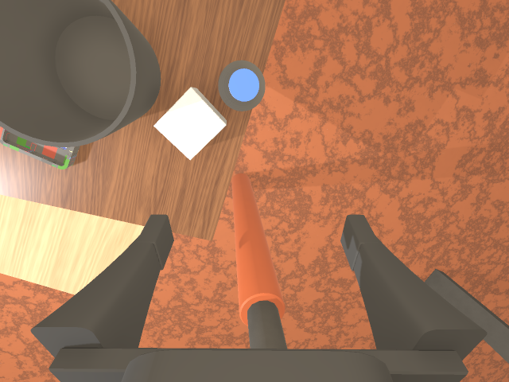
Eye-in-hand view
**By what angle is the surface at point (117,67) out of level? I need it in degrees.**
about 0°

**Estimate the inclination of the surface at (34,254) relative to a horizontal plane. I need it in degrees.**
about 0°

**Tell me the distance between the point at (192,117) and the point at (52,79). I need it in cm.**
about 18.5 centimeters

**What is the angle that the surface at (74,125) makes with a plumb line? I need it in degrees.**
about 4°

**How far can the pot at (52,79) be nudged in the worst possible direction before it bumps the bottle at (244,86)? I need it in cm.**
about 7.4 centimeters

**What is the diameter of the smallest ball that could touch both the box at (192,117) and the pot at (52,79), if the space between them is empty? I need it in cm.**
about 1.9 centimeters

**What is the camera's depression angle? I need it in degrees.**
about 69°

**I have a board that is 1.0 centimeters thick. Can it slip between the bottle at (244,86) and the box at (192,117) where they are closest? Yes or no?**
yes

